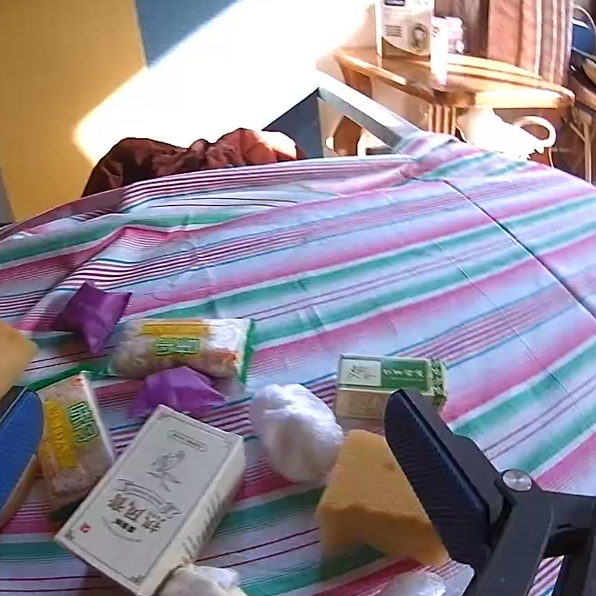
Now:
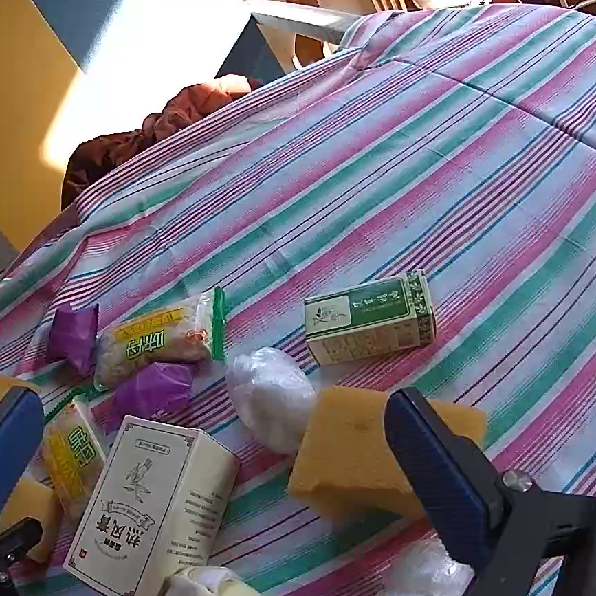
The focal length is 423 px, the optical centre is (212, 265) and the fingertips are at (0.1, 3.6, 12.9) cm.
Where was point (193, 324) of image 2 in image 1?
[229, 343]
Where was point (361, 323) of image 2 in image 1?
[389, 387]
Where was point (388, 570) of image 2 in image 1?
[379, 595]
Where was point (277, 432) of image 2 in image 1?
[295, 459]
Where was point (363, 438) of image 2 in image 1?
[391, 477]
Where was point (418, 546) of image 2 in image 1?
[413, 575]
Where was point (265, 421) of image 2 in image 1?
[286, 447]
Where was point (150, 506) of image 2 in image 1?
[177, 496]
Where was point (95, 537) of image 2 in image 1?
[104, 514]
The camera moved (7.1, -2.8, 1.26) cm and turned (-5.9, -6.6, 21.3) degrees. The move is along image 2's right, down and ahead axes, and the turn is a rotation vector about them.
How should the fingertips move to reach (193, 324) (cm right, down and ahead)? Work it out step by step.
In image 1: (229, 343)
Lens distortion: small
With the camera's turn undone = (229, 343) rotated by (5.9, 6.6, -21.3) degrees = (296, 280)
Parallax in x = 296 − 193 = 103 px
Pixels from centre = 296 − 212 = 84 px
Depth = (focal length × move right − pixels from centre × move ahead) / parallax = (423 × 7.1 − 84 × 1.26) / 103 = (3003.3 − 105.84) / 103 = 2897.46 / 103 = 28.1 cm
Right of the camera = (x − centre x) × depth / focal length = (193 − 212) × 28.1 / 423 = -1.3 cm
Down from the camera = (y − centre y) × depth / focal length = (324 − 265) × 28.1 / 423 = 3.9 cm
Offset = (right, down, depth) − fingertips = (-1.3, 3.9, 28.1) − (0.1, 3.6, 12.9) = (-1.4, 0.3, 15.2) cm
Between the fingers? no
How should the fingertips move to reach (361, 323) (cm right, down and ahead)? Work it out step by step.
In image 1: (389, 387)
Lens distortion: too large to triangulate
Estimated depth ≈ 21.2 cm
Right of the camera ≈ 7.9 cm
Down from the camera ≈ 3.1 cm
Offset = (right, down, depth) − fingertips = (7.9, 3.1, 21.2) − (0.1, 3.6, 12.9) = (7.8, -0.5, 8.3) cm
Between the fingers? no
